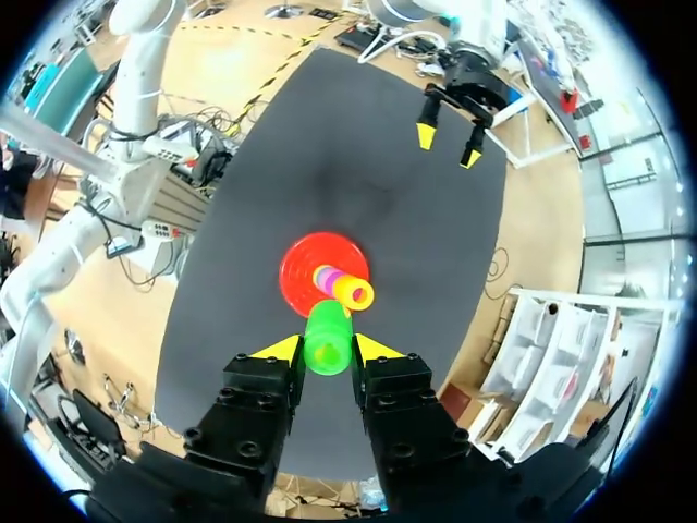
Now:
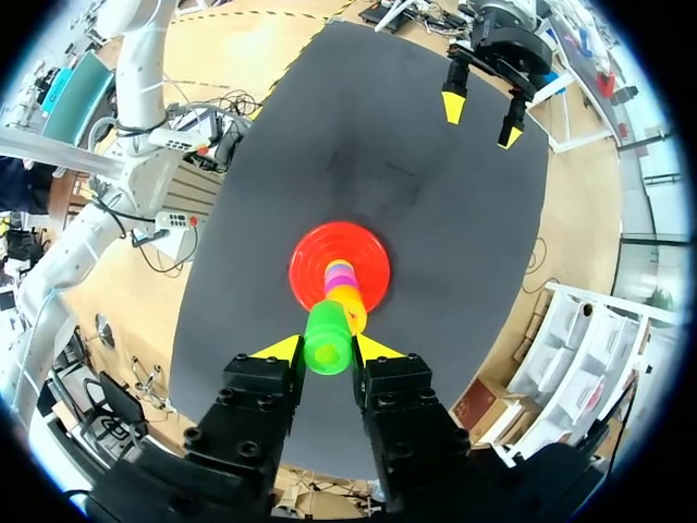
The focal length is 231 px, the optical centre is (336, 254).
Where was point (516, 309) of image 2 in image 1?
[481, 315]
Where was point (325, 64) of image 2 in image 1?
[311, 89]
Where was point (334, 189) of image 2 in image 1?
[319, 203]
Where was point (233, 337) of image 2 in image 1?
[222, 344]
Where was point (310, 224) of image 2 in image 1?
[297, 235]
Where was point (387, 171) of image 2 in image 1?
[364, 188]
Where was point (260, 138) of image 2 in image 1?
[251, 154]
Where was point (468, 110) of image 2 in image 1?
[438, 137]
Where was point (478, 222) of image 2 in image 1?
[444, 231]
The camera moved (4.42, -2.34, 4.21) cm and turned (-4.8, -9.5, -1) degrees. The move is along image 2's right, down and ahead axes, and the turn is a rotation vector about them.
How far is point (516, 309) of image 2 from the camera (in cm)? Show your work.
Match in image 1: (481, 315)
Lens distortion: too large to triangulate
Depth by eye: about 113.4 cm
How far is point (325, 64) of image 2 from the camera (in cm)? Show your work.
Match in image 1: (311, 89)
Lens distortion: too large to triangulate
Depth by eye: about 37.2 cm
